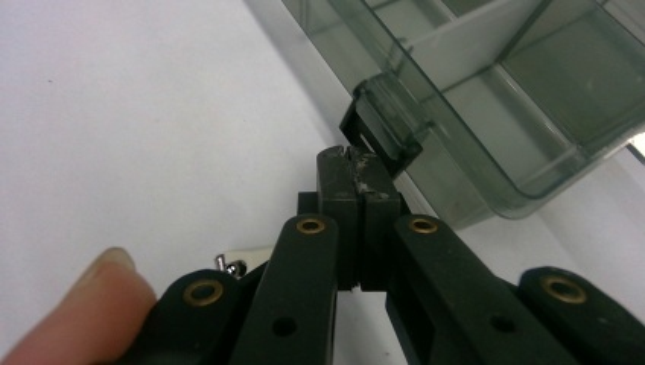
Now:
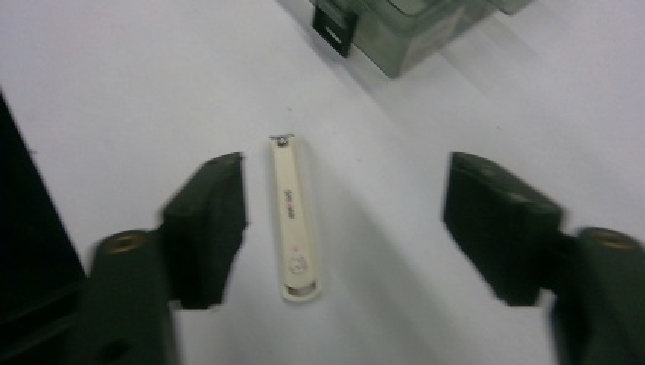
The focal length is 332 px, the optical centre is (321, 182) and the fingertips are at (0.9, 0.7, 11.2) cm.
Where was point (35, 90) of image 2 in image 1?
out of view
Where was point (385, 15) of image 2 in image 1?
[484, 180]
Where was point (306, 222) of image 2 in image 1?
out of view
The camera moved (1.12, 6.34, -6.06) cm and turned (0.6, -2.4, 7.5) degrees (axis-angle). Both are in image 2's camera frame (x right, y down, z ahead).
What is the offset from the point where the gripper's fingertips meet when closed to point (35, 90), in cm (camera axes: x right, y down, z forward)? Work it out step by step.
In image 1: out of view, so can't triangulate
Depth ≈ 17.2 cm
Right of the camera ≈ -15.0 cm
Down from the camera ≈ -4.8 cm
Offset = (right, down, depth) − fingertips = (-15.0, -4.8, 17.2) − (0.9, 0.7, 11.2) = (-15.9, -5.5, 6.0) cm
Between the fingers? no
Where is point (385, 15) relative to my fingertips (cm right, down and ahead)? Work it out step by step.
In image 1: (484, 180)
Lens distortion: small
Without the rotation = (484, 180) rotated by (-0.6, 2.4, -7.5) degrees = (500, 161)
Parallax in y = 161 − 15 = 146 px
Pixels from centre = 161 − 182 = -21 px
Depth = (focal length × move down − pixels from centre × move ahead) ÷ parallax = (332 × 6.34 − (-21) × (-6.06)) ÷ 146 = (2104.88 − 127.26) ÷ 146 = 1977.62 ÷ 146 = 13.5 cm
Right of the camera = (x − centre x) × depth ÷ focal length = (385 − 321) × 13.5 ÷ 332 = 2.6 cm
Down from the camera = (y − centre y) × depth ÷ focal length = (15 − 182) × 13.5 ÷ 332 = -6.8 cm
Offset = (right, down, depth) − fingertips = (2.6, -6.8, 13.5) − (0.9, 0.7, 11.2) = (1.7, -7.5, 2.3) cm
Between the fingers? no
